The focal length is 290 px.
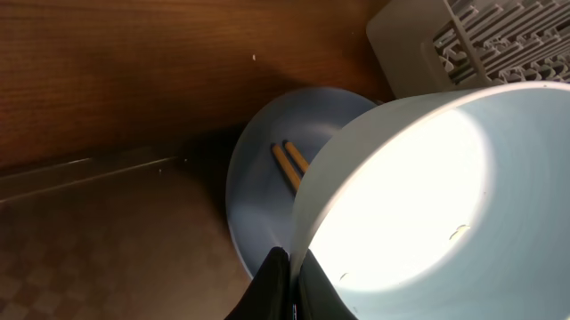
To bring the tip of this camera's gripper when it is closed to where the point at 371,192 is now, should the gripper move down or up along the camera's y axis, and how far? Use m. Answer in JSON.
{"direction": "up", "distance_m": 0.019}

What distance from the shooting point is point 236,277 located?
23.5cm

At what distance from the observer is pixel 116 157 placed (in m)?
0.23

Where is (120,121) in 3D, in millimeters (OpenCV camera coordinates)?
(-136, -32, 235)

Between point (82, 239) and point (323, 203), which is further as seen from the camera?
point (82, 239)

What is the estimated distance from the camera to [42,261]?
0.626 ft

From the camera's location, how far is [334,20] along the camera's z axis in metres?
0.36

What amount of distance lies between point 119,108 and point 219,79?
0.09 m

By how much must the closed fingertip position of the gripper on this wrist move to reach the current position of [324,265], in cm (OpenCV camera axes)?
(1.8, 1.4, 3.5)

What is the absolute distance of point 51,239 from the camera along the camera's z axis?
19.6cm

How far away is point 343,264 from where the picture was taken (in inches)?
5.32

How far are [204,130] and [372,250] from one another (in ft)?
0.59

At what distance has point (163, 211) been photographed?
0.23m

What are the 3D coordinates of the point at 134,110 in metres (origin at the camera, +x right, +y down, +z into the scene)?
(-0.128, -0.042, 0.241)

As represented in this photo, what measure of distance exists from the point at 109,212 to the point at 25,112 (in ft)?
0.32

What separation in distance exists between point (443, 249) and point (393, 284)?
0.099 feet

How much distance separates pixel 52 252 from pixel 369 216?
0.21 meters

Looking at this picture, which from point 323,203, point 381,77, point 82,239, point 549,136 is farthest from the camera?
point 381,77

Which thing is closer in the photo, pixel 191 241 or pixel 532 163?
pixel 532 163

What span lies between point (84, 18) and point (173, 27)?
0.07m

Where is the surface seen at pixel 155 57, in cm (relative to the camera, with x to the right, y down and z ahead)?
(-12.0, -9.4, 26.1)

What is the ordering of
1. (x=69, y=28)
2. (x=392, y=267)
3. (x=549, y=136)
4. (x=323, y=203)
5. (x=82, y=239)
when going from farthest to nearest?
(x=69, y=28)
(x=82, y=239)
(x=392, y=267)
(x=549, y=136)
(x=323, y=203)

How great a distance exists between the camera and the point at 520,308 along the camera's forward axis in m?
0.12

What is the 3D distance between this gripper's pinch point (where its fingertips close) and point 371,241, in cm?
6.0

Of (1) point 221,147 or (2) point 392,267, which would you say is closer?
(2) point 392,267

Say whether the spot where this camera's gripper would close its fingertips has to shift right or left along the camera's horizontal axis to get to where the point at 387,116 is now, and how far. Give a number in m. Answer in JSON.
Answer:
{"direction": "right", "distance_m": 0.032}

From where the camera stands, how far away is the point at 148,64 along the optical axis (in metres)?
0.26
